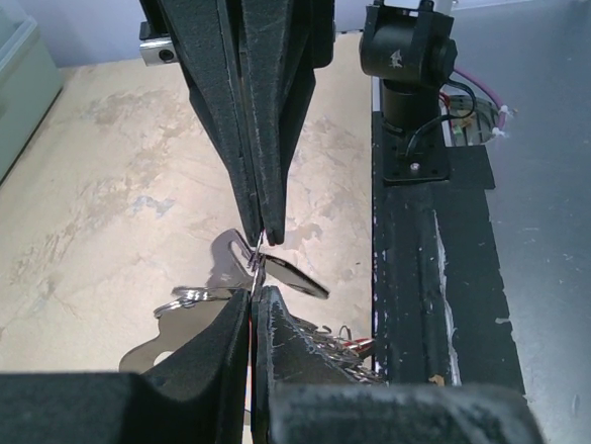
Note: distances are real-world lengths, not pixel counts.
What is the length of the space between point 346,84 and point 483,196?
0.264 metres

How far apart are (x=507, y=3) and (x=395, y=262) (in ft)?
1.606

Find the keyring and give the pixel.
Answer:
(155, 348)

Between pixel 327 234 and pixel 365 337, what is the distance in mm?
120

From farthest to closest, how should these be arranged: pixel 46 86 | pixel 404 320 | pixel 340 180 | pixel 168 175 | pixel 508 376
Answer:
pixel 46 86 → pixel 168 175 → pixel 340 180 → pixel 404 320 → pixel 508 376

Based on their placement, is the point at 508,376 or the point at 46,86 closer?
the point at 508,376

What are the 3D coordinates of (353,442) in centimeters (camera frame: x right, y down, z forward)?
(0.4, 1.6, 3.1)

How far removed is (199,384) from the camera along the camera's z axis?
7.0cm

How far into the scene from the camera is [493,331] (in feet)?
1.180

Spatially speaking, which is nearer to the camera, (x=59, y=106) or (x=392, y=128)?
(x=392, y=128)

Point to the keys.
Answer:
(296, 277)

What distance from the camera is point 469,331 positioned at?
363 mm

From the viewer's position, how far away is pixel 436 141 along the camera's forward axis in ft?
1.617

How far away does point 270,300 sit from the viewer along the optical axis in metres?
0.129

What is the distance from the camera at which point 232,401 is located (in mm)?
76

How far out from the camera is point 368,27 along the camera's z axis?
0.418 m

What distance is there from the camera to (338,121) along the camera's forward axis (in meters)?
0.566

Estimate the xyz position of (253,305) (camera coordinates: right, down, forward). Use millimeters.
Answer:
(-12, 24, 125)

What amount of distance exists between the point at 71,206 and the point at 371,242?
0.385 meters
